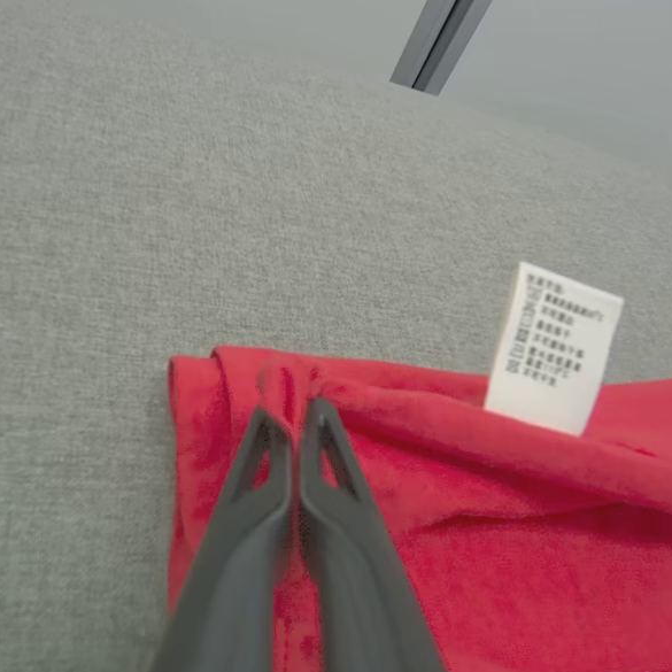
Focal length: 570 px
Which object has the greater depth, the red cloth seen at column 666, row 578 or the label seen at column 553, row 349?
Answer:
the red cloth
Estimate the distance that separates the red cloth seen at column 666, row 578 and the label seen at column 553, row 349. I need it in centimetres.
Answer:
8.9 cm
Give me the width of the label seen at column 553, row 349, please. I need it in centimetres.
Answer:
2.4 cm
